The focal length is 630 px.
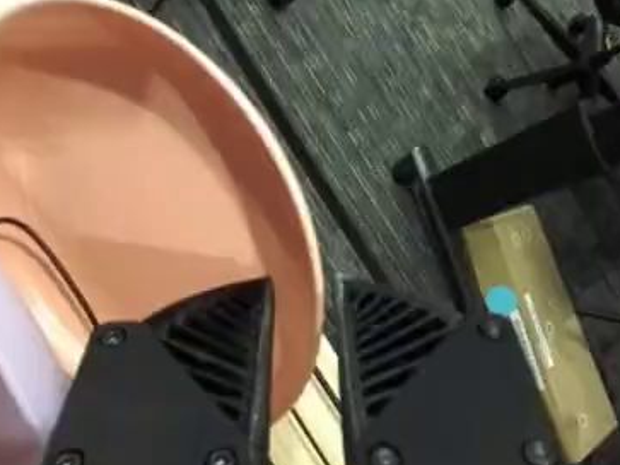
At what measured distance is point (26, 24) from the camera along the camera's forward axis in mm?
216

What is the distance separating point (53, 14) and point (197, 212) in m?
0.082

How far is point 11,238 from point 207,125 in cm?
10.7

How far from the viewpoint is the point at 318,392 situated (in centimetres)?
34.8

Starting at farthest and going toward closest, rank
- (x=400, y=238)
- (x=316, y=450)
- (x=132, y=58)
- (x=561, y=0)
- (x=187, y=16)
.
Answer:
1. (x=561, y=0)
2. (x=400, y=238)
3. (x=187, y=16)
4. (x=316, y=450)
5. (x=132, y=58)

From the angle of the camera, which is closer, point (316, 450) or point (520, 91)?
point (316, 450)

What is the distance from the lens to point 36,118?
24.2cm

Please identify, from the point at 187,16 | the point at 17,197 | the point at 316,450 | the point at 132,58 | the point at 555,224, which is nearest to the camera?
the point at 132,58

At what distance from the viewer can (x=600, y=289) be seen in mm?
2253

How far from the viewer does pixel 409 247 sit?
1.824 metres

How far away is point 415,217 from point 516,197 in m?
0.386

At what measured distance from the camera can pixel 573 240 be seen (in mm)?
2249

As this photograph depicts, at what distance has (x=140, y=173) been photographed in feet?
0.765

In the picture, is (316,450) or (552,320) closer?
(316,450)

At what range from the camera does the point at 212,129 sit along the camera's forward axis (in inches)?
8.34

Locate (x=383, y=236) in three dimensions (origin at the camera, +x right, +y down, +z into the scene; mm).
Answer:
(208, 13, 1782)

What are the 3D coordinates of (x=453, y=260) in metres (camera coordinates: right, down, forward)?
(0.405, 0.080, 1.777)

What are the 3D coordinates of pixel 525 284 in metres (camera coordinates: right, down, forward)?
(0.615, 0.150, 1.800)

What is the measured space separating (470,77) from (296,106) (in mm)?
794

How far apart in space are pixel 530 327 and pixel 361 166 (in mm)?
659

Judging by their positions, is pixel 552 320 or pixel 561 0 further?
pixel 561 0

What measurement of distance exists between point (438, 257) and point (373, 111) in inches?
19.00

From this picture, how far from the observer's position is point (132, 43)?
0.209 metres
